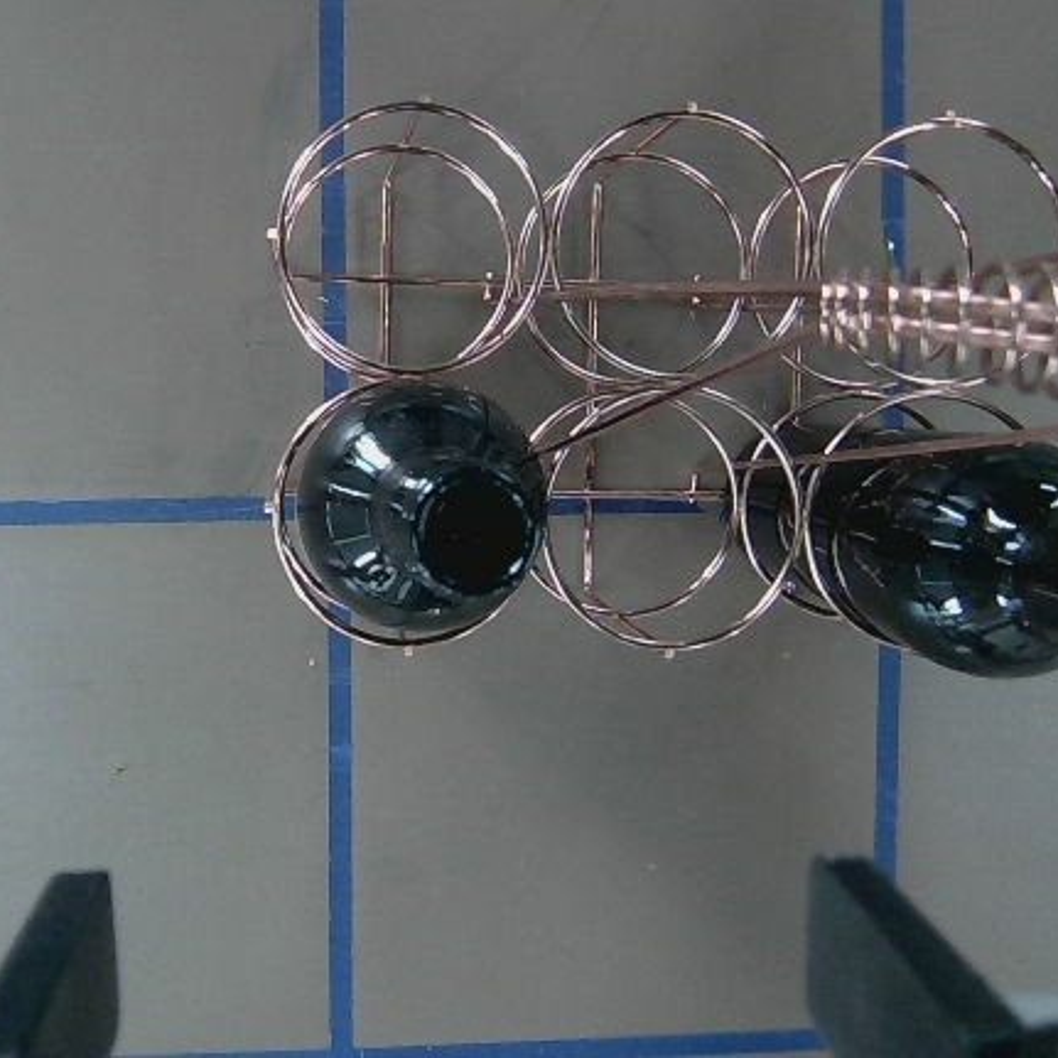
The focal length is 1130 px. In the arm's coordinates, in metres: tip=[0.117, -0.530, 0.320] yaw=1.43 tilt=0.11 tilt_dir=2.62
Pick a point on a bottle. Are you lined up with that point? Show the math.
Bottle: pixel (992, 560)
Where the gripper would land: (371, 611)
Error right in the image ≈ 0.162 m
Error up in the image ≈ 0.033 m
Image right, in the arm's axes = (cos(yaw), sin(yaw)) = (cos(1.43), sin(1.43)) = (0.140, 0.990)
Image up, in the arm's axes = (-sin(yaw), cos(yaw)) = (-0.990, 0.140)
Move = error right · image right + error up · image up = 0.162 · (0.140, 0.990) + 0.033 · (-0.990, 0.140) = (-0.010, 0.165) m
New position = tip + move = (0.117, -0.530) + (-0.010, 0.165) = (0.107, -0.365) m
Length of the move = √((-0.010)² + 0.165²) = 0.165 m
Lined up (within 0.02 m)? 0.165 ≥ 0.02, so no
